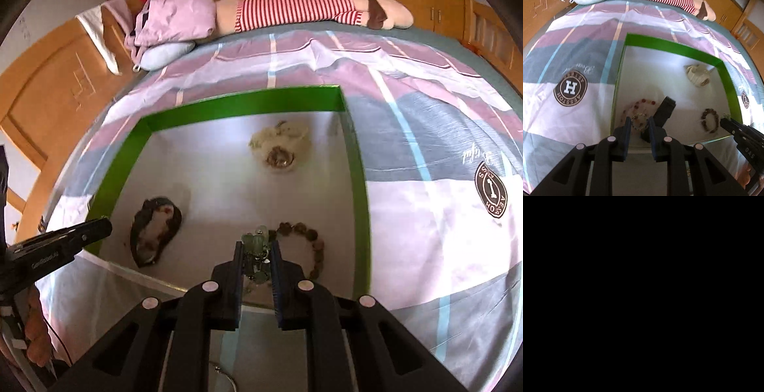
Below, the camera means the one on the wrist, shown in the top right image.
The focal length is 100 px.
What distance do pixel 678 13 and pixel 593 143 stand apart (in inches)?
32.24

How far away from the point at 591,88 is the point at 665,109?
0.496ft

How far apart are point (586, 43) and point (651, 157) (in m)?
0.326

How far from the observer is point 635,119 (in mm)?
185

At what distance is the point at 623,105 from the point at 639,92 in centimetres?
4.4

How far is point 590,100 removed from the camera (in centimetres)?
18.5

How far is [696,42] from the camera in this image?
34.5cm

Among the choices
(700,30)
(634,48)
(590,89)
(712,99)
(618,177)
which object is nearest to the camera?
(618,177)

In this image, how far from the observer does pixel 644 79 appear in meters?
0.228

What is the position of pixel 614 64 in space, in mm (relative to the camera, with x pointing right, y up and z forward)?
(-68, 78, 228)

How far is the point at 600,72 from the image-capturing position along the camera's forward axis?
0.214m

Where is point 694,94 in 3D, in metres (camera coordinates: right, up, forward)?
(0.130, 0.009, 0.241)

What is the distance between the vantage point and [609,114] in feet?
0.602

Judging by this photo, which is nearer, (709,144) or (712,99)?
(709,144)

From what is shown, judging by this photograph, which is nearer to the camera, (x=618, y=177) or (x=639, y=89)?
(x=618, y=177)

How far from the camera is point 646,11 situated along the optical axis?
0.412m

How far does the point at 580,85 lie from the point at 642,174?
21.5cm

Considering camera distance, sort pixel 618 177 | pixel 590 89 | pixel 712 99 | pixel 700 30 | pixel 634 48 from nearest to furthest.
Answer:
pixel 618 177
pixel 590 89
pixel 634 48
pixel 712 99
pixel 700 30

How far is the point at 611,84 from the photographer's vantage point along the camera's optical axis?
20.7cm

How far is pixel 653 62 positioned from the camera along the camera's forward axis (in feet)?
0.831

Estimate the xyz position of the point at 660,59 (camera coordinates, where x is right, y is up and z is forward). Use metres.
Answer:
(0.044, 0.097, 0.249)
